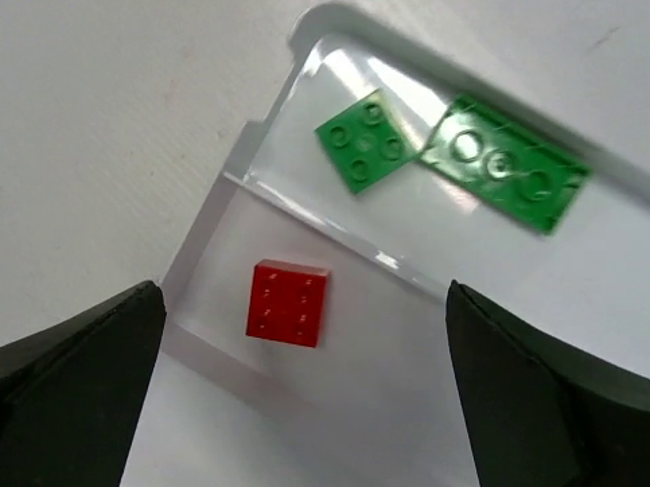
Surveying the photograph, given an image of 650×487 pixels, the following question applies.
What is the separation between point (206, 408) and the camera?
0.255m

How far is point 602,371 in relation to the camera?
0.086 meters

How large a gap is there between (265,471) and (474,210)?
158 millimetres

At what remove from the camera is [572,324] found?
0.755ft

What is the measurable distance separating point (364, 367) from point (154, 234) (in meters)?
0.117

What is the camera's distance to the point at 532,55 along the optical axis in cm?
22.2

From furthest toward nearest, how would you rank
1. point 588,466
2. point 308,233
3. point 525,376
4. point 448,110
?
point 308,233 > point 448,110 > point 525,376 > point 588,466

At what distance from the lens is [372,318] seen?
0.790 ft

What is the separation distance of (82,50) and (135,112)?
3.8 centimetres

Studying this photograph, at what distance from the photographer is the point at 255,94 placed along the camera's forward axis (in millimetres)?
238

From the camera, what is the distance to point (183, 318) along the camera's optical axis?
25.2 centimetres

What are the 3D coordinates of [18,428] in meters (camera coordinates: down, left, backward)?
(0.028, 0.047, -0.080)

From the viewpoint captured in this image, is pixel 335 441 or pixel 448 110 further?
pixel 335 441

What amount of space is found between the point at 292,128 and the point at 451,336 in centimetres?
12.8

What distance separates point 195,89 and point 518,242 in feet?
0.526

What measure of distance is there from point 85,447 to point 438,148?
0.565ft

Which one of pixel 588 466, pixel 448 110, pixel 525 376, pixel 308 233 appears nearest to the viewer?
pixel 588 466

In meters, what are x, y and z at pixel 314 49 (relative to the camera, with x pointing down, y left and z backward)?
(-0.086, 0.005, -0.230)

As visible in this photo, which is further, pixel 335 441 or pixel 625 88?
pixel 335 441

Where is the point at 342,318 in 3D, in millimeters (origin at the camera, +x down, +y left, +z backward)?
(34, -8, -242)

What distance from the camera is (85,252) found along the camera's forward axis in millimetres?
258

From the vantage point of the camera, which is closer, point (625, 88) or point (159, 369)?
point (625, 88)

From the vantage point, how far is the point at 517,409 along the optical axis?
0.314 ft
